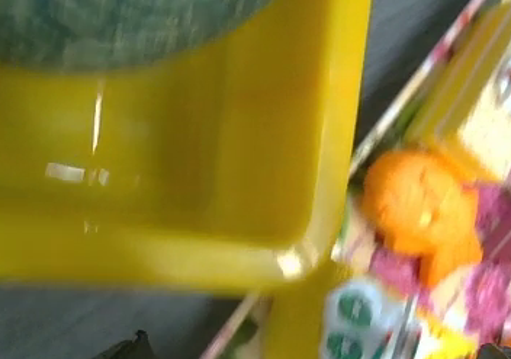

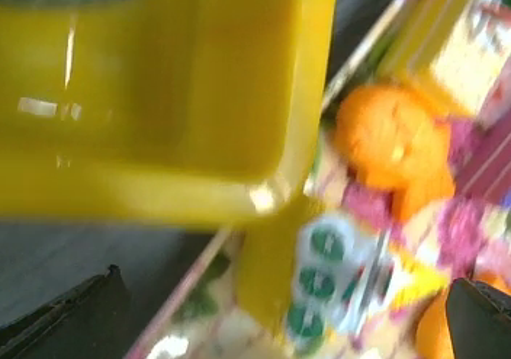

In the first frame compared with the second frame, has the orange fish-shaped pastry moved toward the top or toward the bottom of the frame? Toward the bottom.
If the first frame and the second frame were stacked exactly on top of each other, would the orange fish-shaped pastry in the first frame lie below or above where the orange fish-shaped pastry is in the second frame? Below.
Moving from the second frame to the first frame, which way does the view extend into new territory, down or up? Up.
